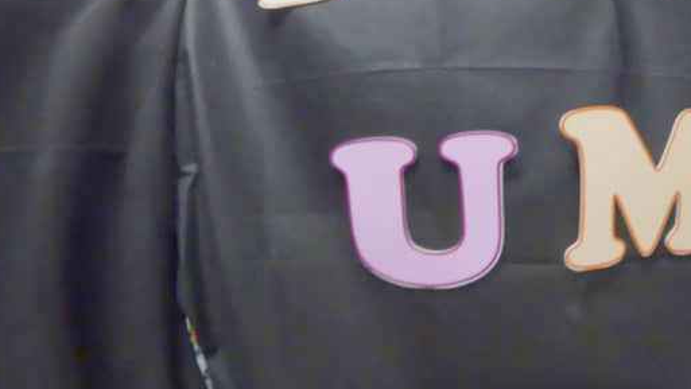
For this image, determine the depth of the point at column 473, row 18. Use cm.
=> About 77.4 centimeters.
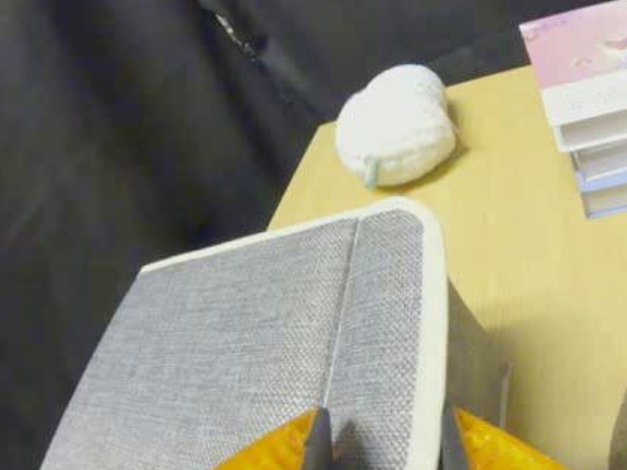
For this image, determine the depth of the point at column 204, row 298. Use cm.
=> About 24.4 centimeters.
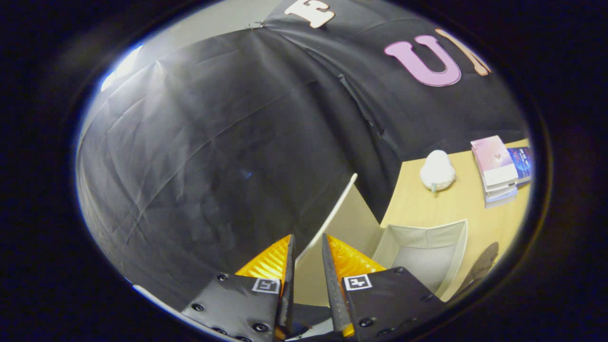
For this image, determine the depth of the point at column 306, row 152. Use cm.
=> About 52.1 centimeters.
